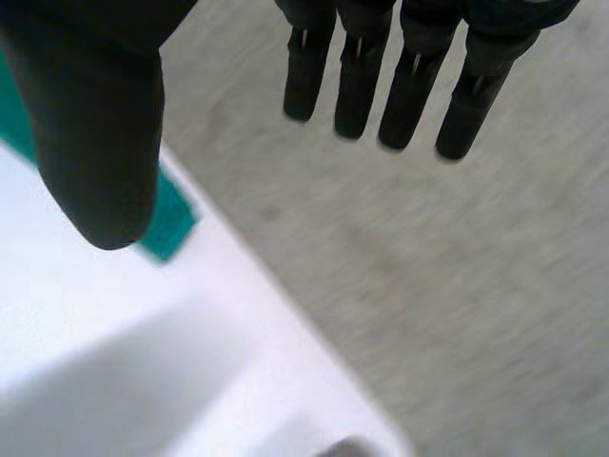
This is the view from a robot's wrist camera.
Q1. How far away from the viewer does the spot at pixel (x=350, y=352) sit?
A1. 0.612 m

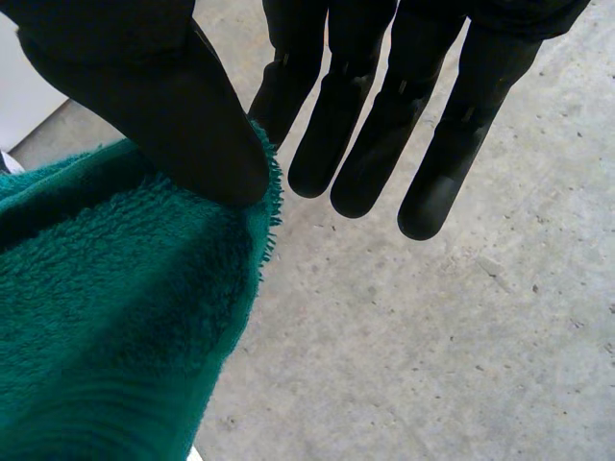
Q2. How far away from the viewer does the spot at pixel (x=488, y=318) sit?
A2. 0.596 m

